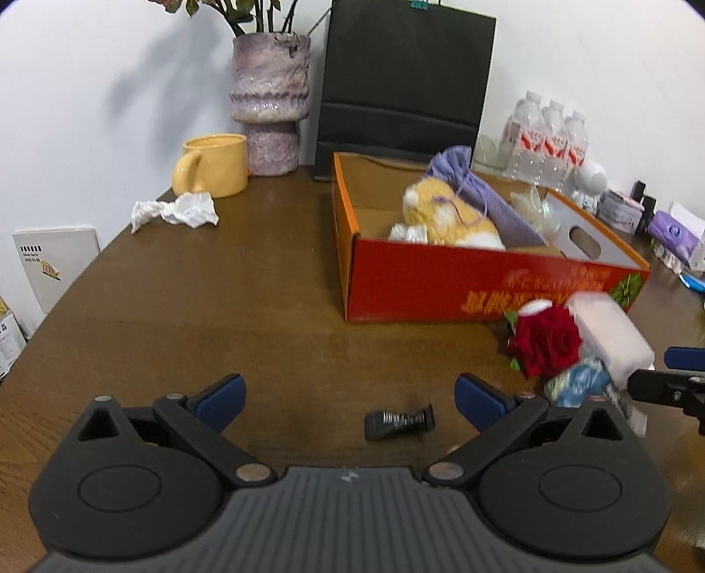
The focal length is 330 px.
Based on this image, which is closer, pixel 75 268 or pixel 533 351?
pixel 533 351

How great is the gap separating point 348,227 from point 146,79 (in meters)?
0.623

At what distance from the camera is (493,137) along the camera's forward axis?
577mm

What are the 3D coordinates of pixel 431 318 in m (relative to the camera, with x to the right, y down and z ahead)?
(0.062, 0.018, 0.248)

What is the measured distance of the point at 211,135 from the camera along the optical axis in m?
0.437

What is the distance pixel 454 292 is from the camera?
232mm

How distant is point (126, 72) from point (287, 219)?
54.9 centimetres

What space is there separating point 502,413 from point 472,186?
0.817 feet

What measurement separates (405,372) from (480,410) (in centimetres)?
10.0

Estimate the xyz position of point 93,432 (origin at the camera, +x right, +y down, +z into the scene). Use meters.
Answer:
(-0.073, 0.038, 0.066)

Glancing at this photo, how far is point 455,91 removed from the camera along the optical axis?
42.5 cm

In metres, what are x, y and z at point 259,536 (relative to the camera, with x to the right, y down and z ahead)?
(-0.015, 0.038, 0.041)

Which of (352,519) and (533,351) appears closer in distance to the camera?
(352,519)

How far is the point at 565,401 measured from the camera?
172 mm

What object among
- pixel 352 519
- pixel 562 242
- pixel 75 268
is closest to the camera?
pixel 352 519

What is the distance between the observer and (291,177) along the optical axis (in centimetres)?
51.4

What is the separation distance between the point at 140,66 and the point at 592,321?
0.829 m

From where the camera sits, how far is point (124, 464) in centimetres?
5.1

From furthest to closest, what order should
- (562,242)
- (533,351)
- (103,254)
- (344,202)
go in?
(562,242) → (103,254) → (344,202) → (533,351)

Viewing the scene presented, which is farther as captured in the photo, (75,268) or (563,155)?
(75,268)

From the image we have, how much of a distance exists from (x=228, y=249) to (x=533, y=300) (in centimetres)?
28.9

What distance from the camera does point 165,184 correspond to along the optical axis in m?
0.606

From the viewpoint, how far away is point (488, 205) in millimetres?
289
